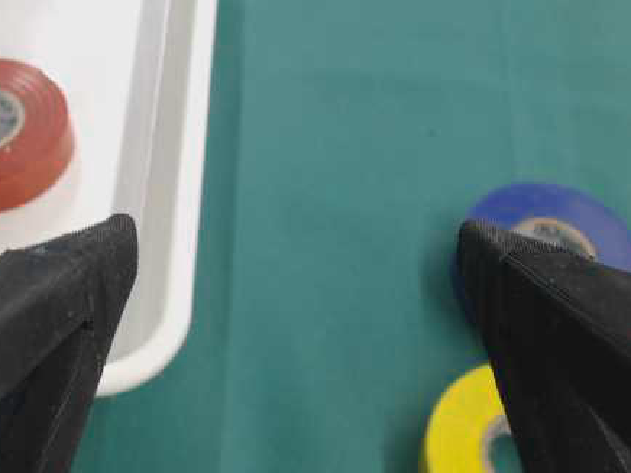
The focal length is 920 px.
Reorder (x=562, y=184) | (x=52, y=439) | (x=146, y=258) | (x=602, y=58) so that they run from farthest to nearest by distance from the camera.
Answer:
(x=602, y=58) > (x=562, y=184) > (x=146, y=258) > (x=52, y=439)

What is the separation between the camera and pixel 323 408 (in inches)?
13.79

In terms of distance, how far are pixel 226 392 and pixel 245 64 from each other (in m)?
0.17

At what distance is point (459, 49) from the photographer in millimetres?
459

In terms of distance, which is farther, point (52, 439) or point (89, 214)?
point (89, 214)

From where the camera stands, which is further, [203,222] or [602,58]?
[602,58]

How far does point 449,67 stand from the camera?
1.483 ft

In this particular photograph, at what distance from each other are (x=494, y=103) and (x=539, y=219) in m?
0.08

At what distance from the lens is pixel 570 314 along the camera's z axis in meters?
0.12

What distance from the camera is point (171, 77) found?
1.372 feet

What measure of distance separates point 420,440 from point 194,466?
8.4 centimetres

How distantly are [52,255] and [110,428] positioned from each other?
0.726 ft

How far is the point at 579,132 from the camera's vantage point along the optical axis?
1.426ft

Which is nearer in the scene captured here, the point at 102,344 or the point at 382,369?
the point at 102,344

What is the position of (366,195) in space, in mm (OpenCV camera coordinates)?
(23, -18, 406)

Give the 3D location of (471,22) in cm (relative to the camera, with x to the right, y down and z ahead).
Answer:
(8.0, -11.0, 47.0)

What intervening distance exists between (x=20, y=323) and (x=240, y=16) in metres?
0.37

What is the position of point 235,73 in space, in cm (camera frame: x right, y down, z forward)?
(-3.9, -7.9, 44.1)

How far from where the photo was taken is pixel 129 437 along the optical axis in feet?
1.11

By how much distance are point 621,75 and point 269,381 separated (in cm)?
23.9

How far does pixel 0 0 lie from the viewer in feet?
1.50

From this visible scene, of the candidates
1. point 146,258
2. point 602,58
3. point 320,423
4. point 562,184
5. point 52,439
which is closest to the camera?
point 52,439

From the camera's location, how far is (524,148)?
427mm
